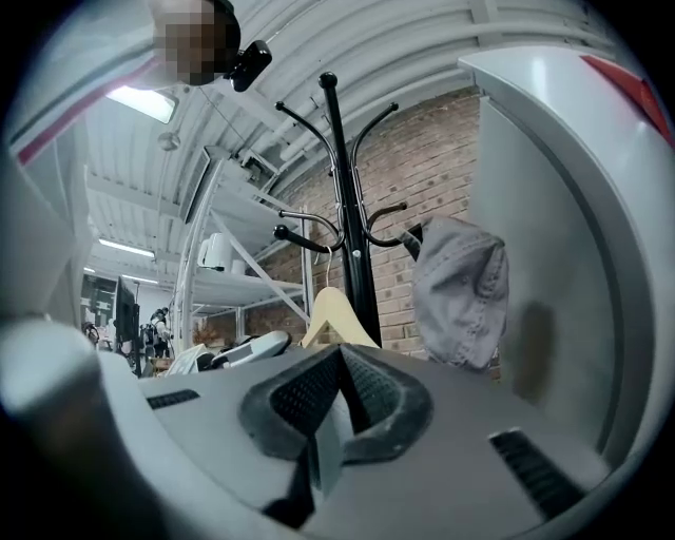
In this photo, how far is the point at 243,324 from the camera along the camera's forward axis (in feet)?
4.681

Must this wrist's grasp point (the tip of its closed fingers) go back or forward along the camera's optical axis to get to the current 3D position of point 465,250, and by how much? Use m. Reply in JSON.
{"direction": "forward", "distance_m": 0.031}

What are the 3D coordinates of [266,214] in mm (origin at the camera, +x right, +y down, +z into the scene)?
(-452, -327, 902)

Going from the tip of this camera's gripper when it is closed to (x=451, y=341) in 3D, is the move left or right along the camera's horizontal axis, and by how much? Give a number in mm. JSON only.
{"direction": "right", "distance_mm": 117}

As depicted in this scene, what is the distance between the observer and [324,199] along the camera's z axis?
3.695ft

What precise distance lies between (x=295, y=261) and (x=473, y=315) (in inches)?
45.11

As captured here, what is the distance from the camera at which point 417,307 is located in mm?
164

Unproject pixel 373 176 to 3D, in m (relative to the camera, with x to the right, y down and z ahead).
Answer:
(0.212, -0.567, 0.901)

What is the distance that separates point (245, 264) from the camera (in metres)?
1.128

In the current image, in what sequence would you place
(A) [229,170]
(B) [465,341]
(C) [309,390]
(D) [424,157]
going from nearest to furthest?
(C) [309,390] → (B) [465,341] → (D) [424,157] → (A) [229,170]

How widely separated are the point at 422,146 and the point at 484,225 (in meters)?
0.754

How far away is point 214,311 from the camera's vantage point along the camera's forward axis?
171.2 cm

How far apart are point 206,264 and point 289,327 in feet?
2.278

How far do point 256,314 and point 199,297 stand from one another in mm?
558

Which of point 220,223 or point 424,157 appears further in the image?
point 424,157

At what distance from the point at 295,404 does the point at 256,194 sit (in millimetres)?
971

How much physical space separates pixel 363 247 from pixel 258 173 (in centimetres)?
169.1

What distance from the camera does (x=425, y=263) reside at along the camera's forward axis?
168 millimetres

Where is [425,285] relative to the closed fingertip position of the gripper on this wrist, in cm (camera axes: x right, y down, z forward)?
(9.8, -3.4, 5.0)

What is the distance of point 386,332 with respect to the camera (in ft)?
2.278

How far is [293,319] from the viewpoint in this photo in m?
1.085

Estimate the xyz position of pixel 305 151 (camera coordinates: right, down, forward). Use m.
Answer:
(-0.280, -0.948, 1.112)

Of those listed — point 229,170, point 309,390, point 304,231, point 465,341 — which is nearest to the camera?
point 309,390

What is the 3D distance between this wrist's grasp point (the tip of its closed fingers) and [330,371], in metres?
0.021

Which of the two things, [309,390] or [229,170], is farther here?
[229,170]

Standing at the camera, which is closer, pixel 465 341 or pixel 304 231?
pixel 465 341

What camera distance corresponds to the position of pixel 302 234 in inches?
40.96
